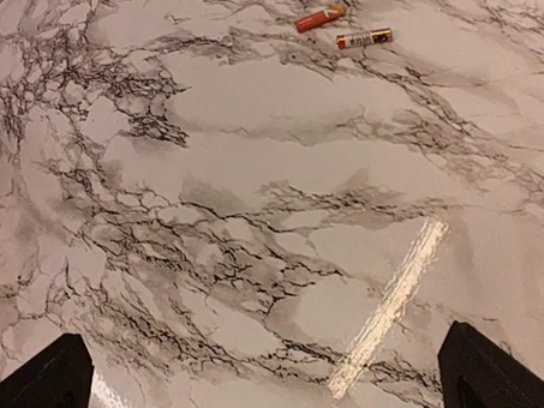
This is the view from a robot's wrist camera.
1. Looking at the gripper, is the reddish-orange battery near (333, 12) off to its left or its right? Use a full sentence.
The reddish-orange battery near (333, 12) is positioned to the gripper's right.
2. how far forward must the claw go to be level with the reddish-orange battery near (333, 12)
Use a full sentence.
In the gripper's forward direction, the gap from the tips to the reddish-orange battery near (333, 12) measures 11.1 in.
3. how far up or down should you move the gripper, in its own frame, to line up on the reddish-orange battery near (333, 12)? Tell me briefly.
It's 1.7 in up in the gripper's frame.
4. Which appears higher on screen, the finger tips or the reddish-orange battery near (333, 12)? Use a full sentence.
In the picture, the reddish-orange battery near (333, 12) appears higher than the finger tips.
